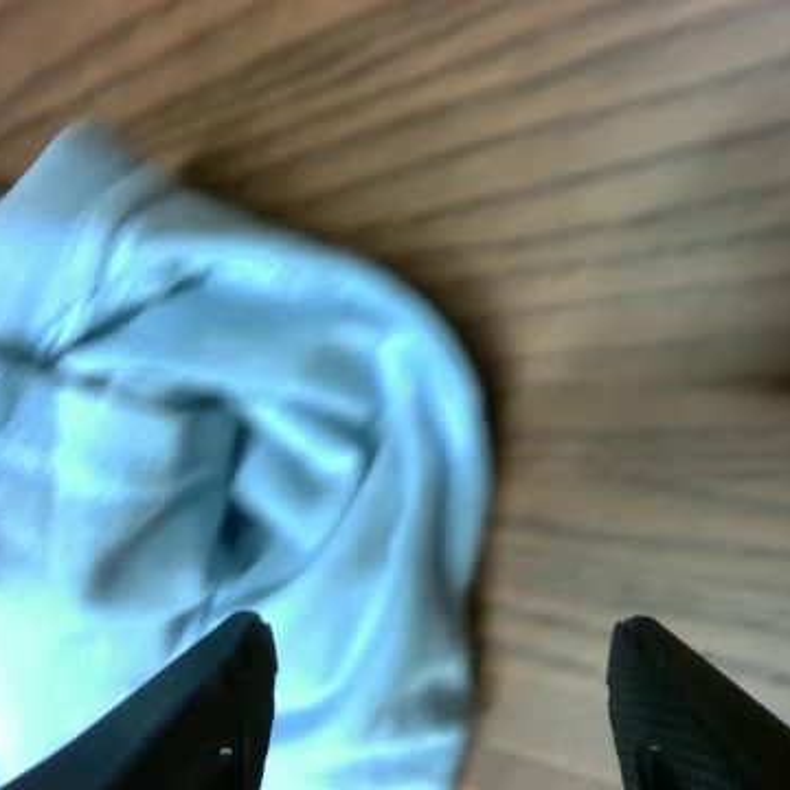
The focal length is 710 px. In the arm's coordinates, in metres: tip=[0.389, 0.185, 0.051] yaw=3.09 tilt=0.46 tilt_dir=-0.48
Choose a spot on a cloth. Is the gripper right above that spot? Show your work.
Cloth: at (141, 437)
Spot straight below the gripper: (557, 498)
Error right in the image ≈ -0.071 m
Error up in the image ≈ 0.015 m
Image right, in the arm's axes = (cos(yaw), sin(yaw)) = (cos(3.09), sin(3.09)) = (-0.999, 0.052)
Image up, in the arm's axes = (-sin(yaw), cos(yaw)) = (-0.052, -0.999)
Move = error right × image right + error up × image up = -0.071 × (-0.999, 0.052) + 0.015 × (-0.052, -0.999) = (0.070, -0.019) m
Target = tip + move = (0.389, 0.185) + (0.070, -0.019) = (0.459, 0.166) m
Length of the move = √(0.070² + (-0.019)²) = 0.073 m
Lined up (within 0.02 m)? 0.073 ≥ 0.02, so no
